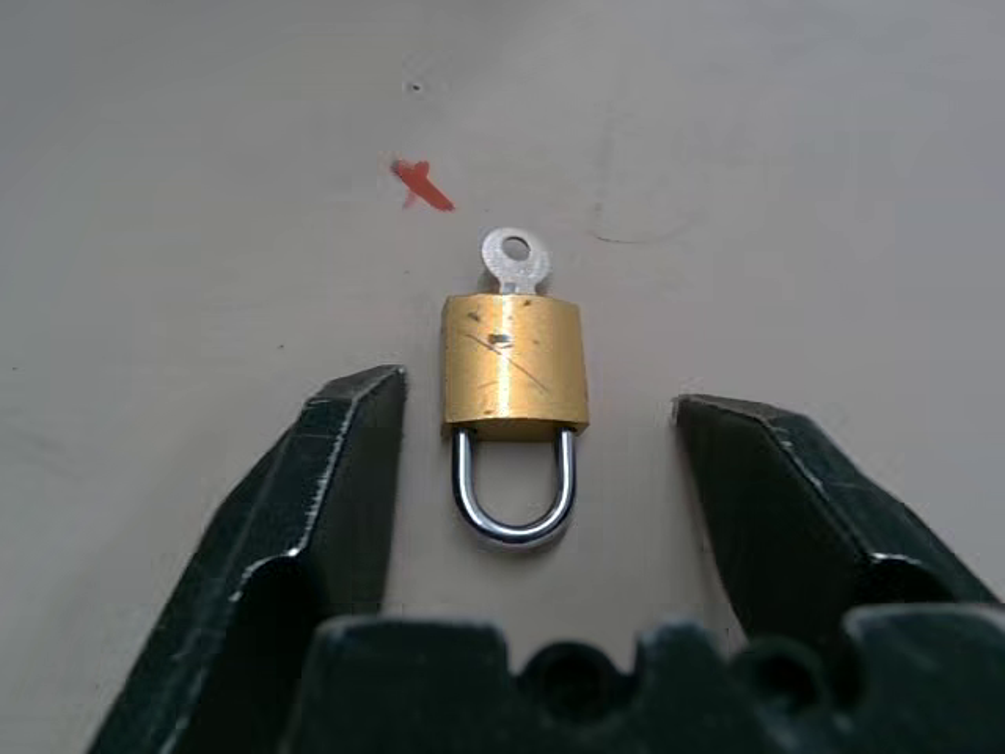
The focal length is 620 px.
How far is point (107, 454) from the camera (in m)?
0.093
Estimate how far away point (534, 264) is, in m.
0.114
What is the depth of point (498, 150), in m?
0.126
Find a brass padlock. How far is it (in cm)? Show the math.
Position in the image: (514, 368)
Endpoints: (445, 387), (586, 387)
Apparent span = 586 - 445 = 141 px
True span ~ 2.3 cm
Distance from the camera = focal length * true span / apparent span = 620 * 2.3 / 141 = 10.1 cm
